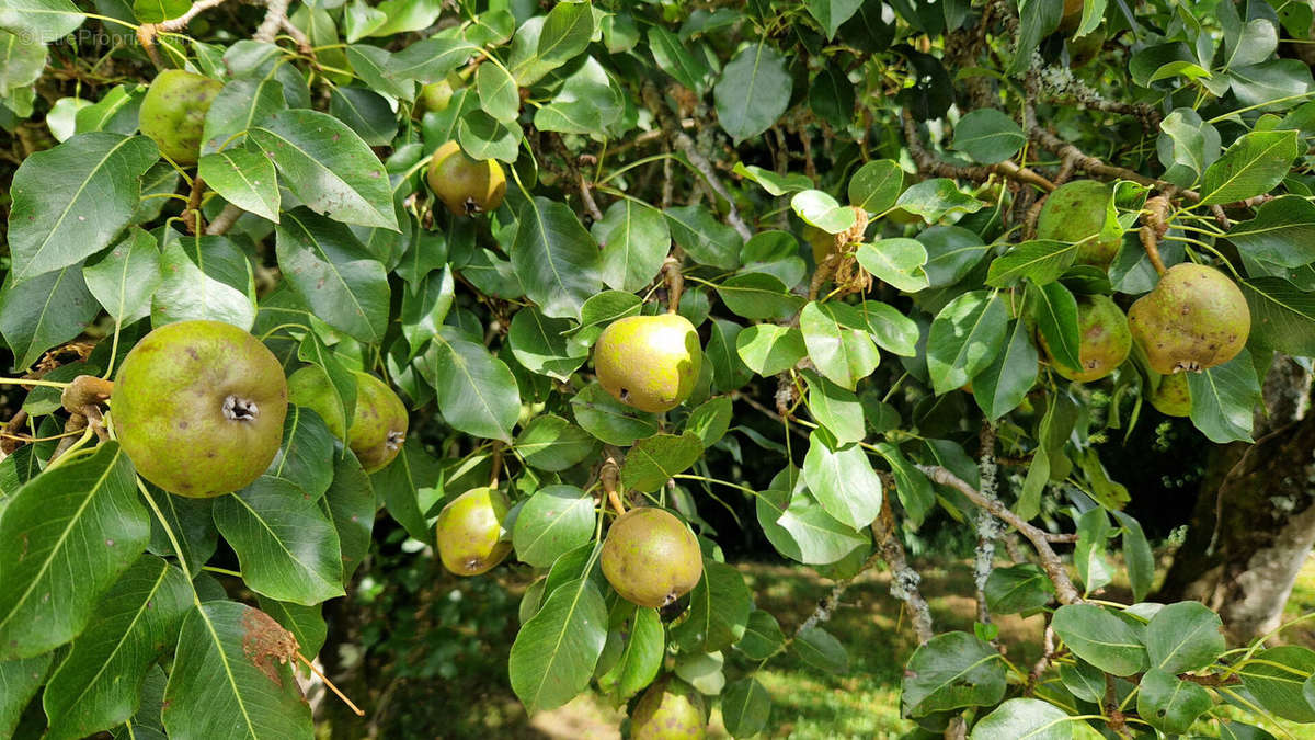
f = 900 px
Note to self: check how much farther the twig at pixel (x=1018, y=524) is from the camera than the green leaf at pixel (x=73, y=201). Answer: Measured from the camera, the twig at pixel (x=1018, y=524) sits behind the green leaf at pixel (x=73, y=201) by 12.8 cm.
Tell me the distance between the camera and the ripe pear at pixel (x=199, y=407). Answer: The ripe pear at pixel (x=199, y=407) appears at a camera distance of 30.6 cm.
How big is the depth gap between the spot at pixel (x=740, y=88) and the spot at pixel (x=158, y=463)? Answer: Depth-wise, the spot at pixel (x=740, y=88) exceeds the spot at pixel (x=158, y=463) by 25.0 cm.
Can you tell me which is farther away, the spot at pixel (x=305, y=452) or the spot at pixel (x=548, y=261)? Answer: Given the spot at pixel (x=305, y=452) and the spot at pixel (x=548, y=261), the farther one from the lens is the spot at pixel (x=548, y=261).
